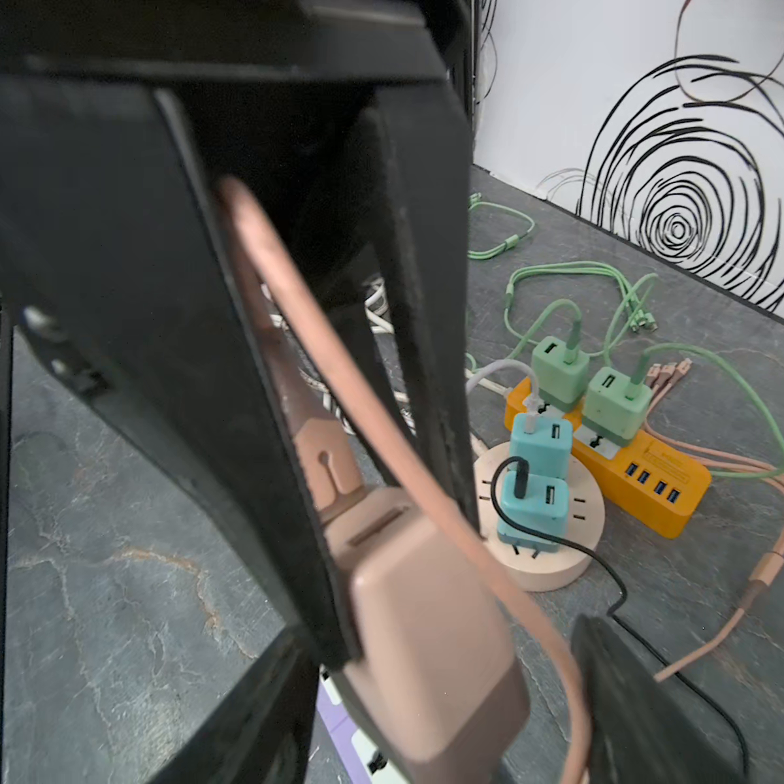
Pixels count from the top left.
**Question:** Would a gripper entering from the left border of the photo reach the orange power strip sooner than one entering from the right border?
**Answer:** no

**Question:** If you swept your gaze across the photo from one side edge to the other, which edge, right or left, should you start from to reach the orange power strip as early as possible?
**Answer:** right

